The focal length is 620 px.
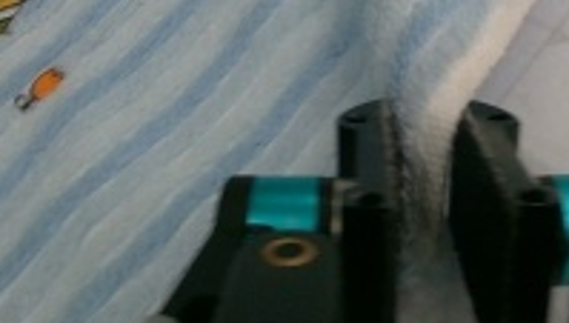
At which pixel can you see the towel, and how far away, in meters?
[181, 4], 0.146 meters

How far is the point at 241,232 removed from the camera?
7.8 cm

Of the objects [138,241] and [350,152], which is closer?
[350,152]

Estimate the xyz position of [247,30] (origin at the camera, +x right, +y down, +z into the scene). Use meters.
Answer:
(-0.008, -0.028, 0.133)

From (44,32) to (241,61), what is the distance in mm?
53

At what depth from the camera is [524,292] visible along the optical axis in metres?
0.072

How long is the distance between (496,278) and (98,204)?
8.1 centimetres

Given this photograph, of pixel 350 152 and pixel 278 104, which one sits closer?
pixel 350 152

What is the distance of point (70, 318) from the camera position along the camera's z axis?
0.384 feet

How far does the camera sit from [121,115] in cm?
13.5

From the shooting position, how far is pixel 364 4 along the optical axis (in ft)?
0.379

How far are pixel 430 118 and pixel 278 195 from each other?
0.030 meters

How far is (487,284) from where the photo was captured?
0.254ft

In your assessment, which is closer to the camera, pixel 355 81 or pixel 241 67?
pixel 355 81

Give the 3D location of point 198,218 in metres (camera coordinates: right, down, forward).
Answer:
(-0.016, 0.011, 0.119)

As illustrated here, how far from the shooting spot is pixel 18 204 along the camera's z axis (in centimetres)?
13.2

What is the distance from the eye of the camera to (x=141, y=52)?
0.465ft

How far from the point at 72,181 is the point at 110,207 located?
0.037 feet
